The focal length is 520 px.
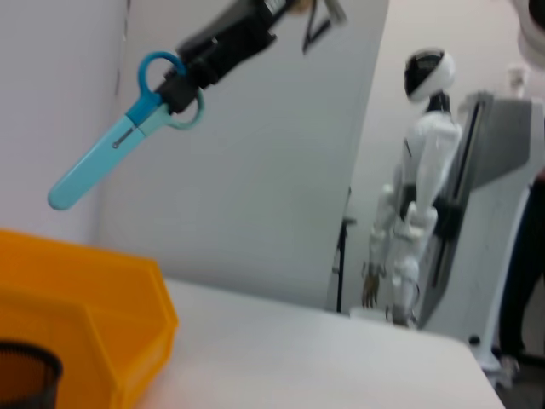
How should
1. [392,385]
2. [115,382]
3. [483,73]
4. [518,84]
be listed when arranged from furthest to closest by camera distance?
[483,73] → [518,84] → [392,385] → [115,382]

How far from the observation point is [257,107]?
0.839m

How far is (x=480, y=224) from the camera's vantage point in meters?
1.981

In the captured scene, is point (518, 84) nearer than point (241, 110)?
No

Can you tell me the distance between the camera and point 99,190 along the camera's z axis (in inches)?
34.41

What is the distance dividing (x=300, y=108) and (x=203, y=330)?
37.9 centimetres

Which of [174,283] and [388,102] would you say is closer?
[174,283]

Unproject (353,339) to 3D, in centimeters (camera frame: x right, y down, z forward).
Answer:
(12.0, 18.5, 72.2)

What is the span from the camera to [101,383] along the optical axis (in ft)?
1.284

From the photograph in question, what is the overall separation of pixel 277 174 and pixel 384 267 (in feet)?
5.245

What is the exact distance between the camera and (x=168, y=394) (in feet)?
1.653

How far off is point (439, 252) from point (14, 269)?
68.93 inches

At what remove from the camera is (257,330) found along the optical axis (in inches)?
27.57

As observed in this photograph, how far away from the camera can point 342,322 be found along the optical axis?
2.558ft

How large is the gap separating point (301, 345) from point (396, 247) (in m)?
1.350

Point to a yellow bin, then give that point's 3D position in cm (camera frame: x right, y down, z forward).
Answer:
[86, 316], at (-13.2, 8.1, 38.4)

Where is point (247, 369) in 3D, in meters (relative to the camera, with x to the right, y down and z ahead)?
(-0.022, 0.182, 0.582)

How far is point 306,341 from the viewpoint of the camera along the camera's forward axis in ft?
2.254

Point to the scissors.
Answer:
[120,145]
